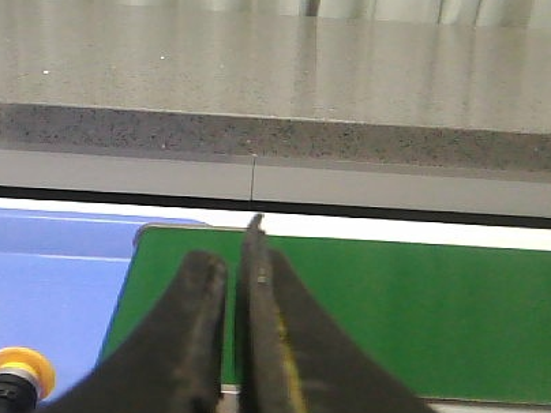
Can you measure the button at [3, 390] to point [82, 154]? Answer in a sentence.
The distance from the button at [3, 390] to point [82, 154] is 30.2 centimeters.
Which is closer: the button at [3, 390], point [273, 229]? Answer in a sentence.
Of the button at [3, 390] and point [273, 229], the one in front from the camera's view is the button at [3, 390].
Tell which is farther away: point [195, 132] or point [135, 361]. Answer in a sentence.
Between point [195, 132] and point [135, 361], the one lying at greater depth is point [195, 132].
How far away from the viewer does point [307, 119] sit? Answer in a sentence.
Seen from the camera, point [307, 119] lies at a depth of 60.8 centimeters.
